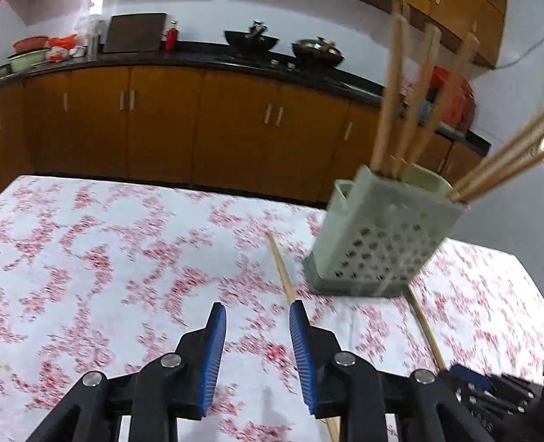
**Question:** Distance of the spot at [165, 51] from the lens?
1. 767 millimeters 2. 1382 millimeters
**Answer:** 2.

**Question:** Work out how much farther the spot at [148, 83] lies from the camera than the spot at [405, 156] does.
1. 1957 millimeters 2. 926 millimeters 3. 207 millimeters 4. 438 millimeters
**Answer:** 2.

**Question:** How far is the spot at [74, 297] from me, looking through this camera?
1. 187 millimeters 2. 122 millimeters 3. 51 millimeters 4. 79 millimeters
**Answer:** 1.

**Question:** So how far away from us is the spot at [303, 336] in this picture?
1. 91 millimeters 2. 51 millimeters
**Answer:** 1.

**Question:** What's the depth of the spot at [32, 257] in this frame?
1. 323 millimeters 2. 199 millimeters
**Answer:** 2.

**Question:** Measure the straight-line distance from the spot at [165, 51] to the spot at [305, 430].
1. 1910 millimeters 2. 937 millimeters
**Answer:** 1.

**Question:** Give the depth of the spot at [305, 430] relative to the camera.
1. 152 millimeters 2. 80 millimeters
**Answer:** 1.

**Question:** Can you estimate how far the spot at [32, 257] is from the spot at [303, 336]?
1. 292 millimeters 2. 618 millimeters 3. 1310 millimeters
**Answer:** 1.

